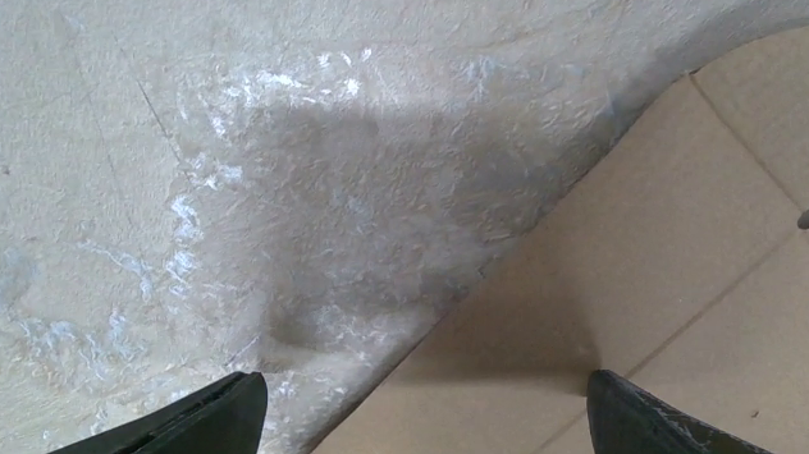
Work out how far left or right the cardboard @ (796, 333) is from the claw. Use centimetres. right 10.1 cm
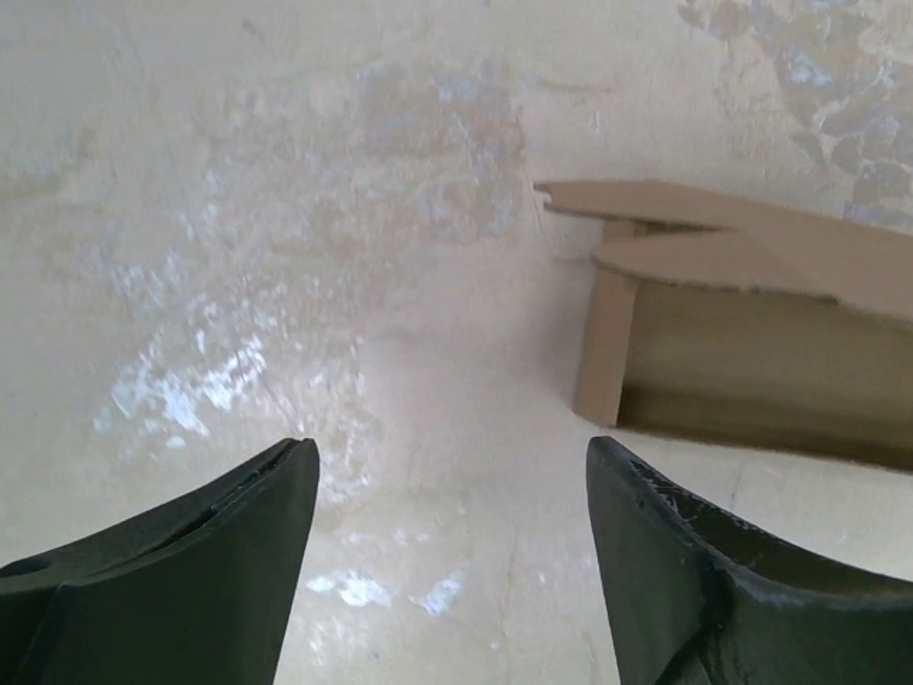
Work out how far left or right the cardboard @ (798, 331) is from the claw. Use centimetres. right 15.7 cm
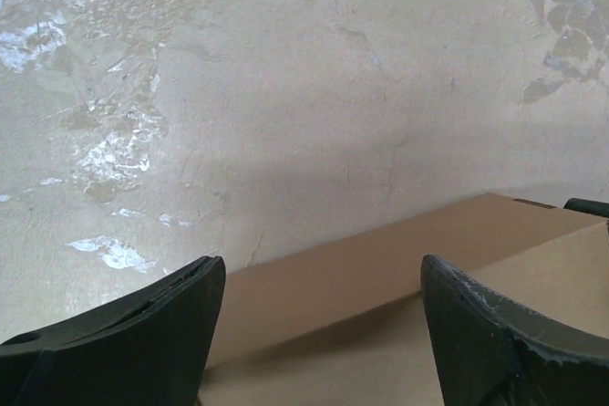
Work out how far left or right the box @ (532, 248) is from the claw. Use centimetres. right 8.4 cm
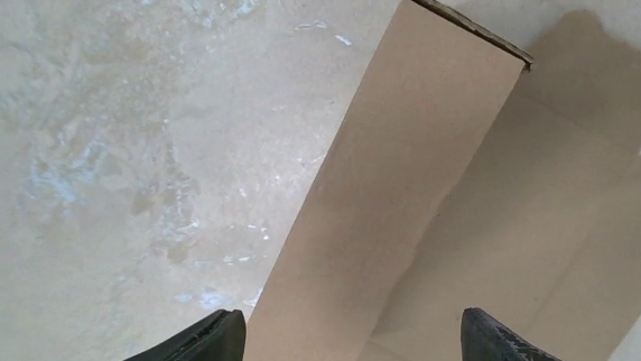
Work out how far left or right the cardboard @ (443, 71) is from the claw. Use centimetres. right 3.2 cm
